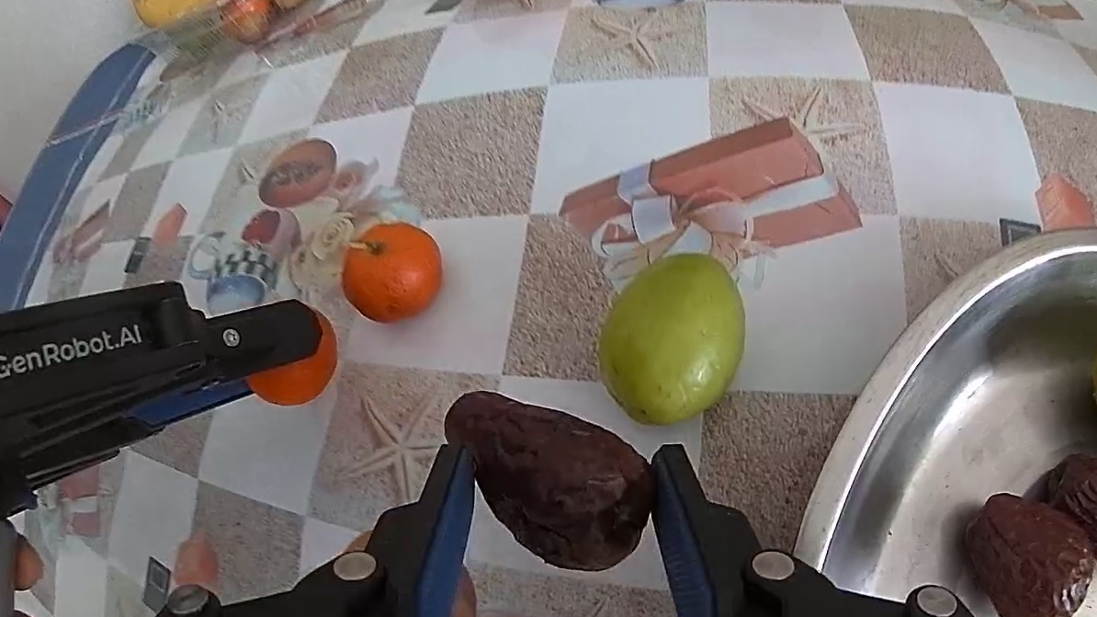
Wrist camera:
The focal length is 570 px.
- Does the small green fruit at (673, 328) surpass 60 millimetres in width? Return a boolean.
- False
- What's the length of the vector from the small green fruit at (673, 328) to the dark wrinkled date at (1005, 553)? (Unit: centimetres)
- 10.9 centimetres.
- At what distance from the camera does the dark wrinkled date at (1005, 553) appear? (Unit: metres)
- 0.100 metres.
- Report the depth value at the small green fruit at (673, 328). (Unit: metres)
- 0.137 metres.
